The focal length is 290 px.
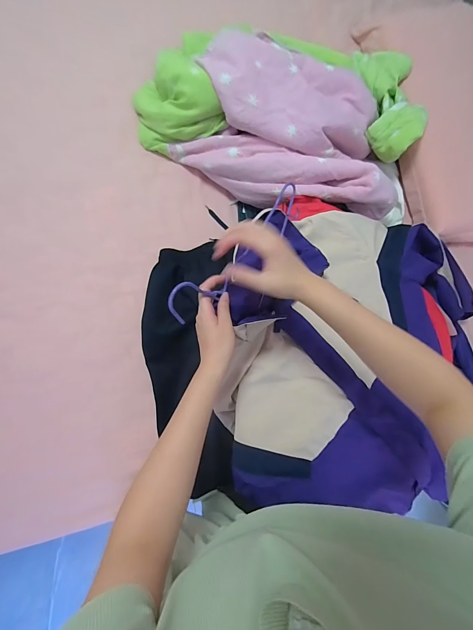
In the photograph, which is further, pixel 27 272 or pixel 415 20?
pixel 415 20

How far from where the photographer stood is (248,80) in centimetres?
64.8

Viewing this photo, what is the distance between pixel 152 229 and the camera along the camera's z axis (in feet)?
2.535

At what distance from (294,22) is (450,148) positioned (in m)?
0.658

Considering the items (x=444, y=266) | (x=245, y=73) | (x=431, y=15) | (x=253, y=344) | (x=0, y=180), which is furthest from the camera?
(x=431, y=15)

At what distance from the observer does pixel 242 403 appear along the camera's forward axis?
0.500 meters

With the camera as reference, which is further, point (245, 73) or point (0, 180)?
point (0, 180)

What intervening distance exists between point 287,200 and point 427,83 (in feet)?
2.036

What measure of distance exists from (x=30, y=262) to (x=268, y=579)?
2.570ft

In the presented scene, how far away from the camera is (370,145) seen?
780 millimetres

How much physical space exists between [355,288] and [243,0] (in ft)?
3.541

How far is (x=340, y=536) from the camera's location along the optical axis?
27.8 cm

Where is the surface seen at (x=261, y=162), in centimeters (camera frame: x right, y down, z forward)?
(5.8, -35.7, 68.9)

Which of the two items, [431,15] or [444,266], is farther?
[431,15]

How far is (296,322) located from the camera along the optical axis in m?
0.536

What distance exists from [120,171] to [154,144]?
115 millimetres

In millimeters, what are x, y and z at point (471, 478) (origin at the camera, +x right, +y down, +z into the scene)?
(191, 133, 239)

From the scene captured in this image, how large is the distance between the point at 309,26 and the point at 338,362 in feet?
3.589

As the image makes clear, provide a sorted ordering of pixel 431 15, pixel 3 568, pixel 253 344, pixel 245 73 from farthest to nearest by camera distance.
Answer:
pixel 3 568, pixel 431 15, pixel 245 73, pixel 253 344

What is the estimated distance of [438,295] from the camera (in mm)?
763

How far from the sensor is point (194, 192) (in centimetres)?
79.2

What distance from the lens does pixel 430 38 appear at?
2.932 feet

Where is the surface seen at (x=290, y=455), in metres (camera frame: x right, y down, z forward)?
(0.089, 0.234, 0.490)
